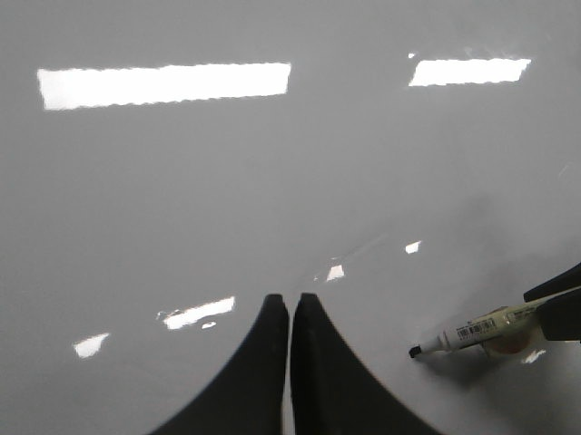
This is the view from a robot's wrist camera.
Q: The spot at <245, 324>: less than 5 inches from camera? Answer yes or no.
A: no
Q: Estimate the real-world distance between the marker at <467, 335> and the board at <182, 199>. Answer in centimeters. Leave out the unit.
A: 18
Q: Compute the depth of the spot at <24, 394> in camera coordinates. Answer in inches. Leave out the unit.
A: 8
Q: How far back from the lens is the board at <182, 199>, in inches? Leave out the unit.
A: 10
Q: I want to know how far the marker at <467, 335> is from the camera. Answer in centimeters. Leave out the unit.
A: 26
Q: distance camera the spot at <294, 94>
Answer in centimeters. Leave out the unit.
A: 32
